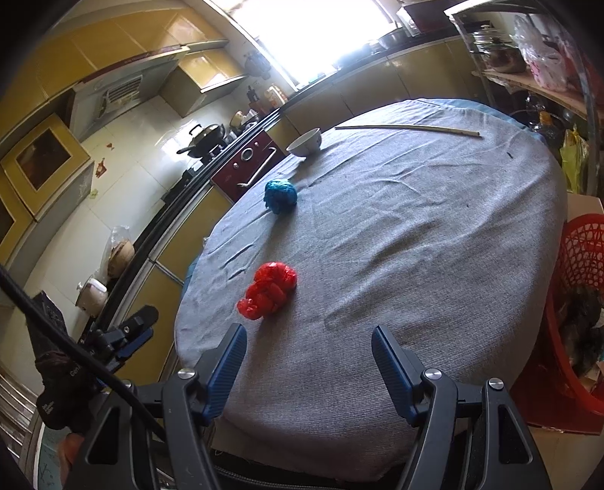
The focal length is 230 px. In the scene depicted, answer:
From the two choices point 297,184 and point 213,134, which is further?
point 213,134

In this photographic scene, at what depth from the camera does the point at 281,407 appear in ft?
0.60

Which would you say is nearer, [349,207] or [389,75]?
[349,207]

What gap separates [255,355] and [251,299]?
0.226ft

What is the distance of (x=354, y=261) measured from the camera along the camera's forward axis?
10.40 inches

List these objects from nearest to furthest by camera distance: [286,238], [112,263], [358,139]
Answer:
[286,238]
[358,139]
[112,263]

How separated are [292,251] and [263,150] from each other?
40.88 inches

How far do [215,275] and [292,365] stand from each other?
345mm

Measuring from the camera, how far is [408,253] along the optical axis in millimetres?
222

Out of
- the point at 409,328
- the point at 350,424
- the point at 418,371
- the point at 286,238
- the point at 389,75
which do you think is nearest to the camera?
the point at 418,371

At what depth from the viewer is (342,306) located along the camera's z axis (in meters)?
0.23

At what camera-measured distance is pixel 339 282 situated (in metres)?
0.26

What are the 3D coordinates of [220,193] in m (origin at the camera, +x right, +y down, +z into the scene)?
(-0.344, -0.223, 0.937)

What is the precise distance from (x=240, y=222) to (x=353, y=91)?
127.2 cm

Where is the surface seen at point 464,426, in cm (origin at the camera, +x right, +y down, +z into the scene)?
(11.6, 12.5, 9.5)

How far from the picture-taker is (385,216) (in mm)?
281

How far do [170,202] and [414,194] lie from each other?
113.2 cm

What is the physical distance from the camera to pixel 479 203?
0.20m

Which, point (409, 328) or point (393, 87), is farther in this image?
point (393, 87)

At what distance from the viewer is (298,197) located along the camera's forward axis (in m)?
0.50

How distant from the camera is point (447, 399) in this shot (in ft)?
0.17

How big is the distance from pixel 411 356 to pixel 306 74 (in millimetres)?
2383

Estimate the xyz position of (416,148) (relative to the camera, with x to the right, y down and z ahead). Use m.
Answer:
(0.197, -0.173, 0.347)
